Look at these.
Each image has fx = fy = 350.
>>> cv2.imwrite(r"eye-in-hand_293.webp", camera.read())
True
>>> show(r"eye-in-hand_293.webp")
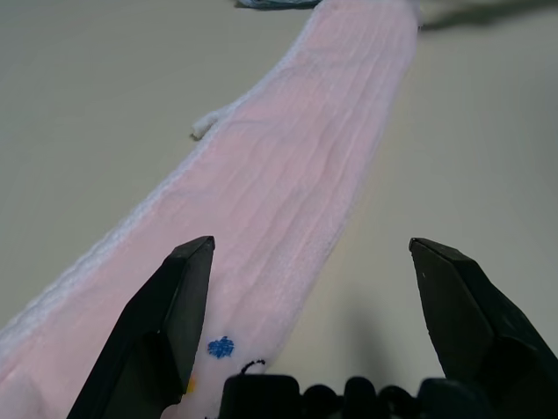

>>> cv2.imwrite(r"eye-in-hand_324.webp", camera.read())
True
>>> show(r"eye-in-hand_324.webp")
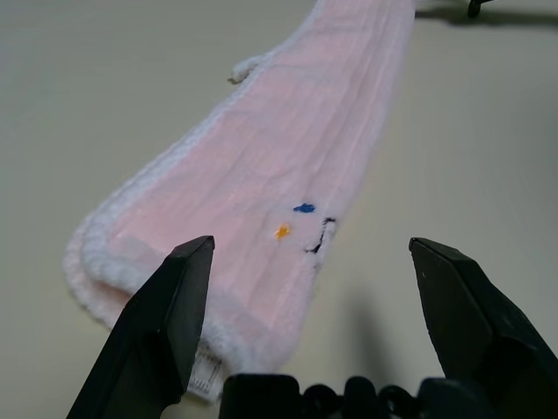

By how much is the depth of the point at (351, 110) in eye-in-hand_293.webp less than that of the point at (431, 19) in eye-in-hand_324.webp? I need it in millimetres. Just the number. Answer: 145
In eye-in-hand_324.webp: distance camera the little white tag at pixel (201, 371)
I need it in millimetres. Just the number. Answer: 133
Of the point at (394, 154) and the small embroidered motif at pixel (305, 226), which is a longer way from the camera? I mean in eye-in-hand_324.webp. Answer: point at (394, 154)
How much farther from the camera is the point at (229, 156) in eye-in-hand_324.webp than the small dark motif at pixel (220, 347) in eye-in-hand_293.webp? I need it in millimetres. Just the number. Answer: 69
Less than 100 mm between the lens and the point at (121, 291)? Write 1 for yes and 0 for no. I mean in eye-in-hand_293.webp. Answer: 0
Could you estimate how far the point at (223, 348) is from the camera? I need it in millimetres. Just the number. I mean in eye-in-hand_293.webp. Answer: 155
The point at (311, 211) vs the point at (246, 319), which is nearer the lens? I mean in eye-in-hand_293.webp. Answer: point at (246, 319)
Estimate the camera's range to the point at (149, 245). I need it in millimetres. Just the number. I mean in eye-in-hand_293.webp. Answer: 197
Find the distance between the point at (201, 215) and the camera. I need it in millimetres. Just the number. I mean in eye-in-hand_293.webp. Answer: 207
